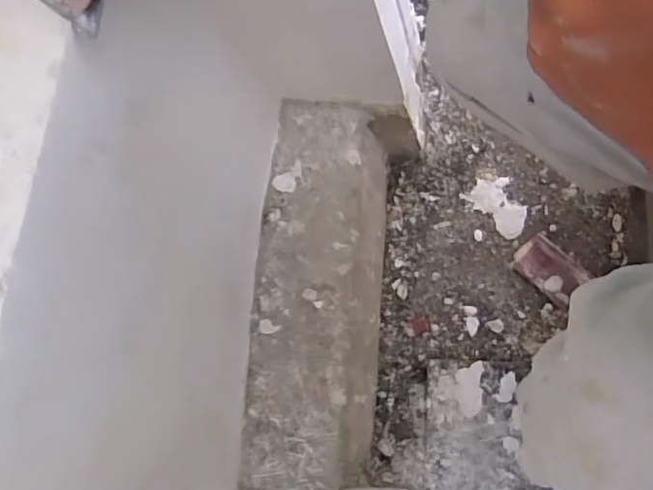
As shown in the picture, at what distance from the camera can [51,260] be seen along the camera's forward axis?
46.1cm

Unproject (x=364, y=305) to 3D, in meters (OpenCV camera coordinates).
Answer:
(0.062, 0.091, 0.834)

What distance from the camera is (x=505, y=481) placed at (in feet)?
2.697

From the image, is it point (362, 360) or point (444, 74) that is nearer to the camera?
point (444, 74)

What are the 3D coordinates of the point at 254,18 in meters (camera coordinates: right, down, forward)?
(-0.085, -0.285, 0.734)

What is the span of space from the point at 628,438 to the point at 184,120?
0.579 meters

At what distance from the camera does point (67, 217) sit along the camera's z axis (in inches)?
19.57

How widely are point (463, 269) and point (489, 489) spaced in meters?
0.358

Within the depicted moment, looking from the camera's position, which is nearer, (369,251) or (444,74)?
(444,74)

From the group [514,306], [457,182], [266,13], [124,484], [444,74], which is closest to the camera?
[444,74]

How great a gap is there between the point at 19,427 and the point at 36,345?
56 mm

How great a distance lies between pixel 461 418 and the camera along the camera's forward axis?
843 mm

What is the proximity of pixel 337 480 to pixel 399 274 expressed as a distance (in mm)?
376

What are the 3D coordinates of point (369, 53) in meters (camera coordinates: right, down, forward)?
(0.065, -0.269, 0.790)

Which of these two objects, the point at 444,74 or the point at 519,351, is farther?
the point at 519,351

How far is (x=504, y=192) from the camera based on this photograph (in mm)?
978

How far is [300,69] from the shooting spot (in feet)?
2.656

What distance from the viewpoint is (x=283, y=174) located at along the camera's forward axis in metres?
0.877

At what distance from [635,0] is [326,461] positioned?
2.253ft

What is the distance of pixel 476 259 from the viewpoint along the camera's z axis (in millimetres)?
965

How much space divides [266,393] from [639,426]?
59.7 centimetres

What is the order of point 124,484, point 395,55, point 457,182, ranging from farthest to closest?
point 457,182, point 395,55, point 124,484

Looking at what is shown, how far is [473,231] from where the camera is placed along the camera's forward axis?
979 millimetres
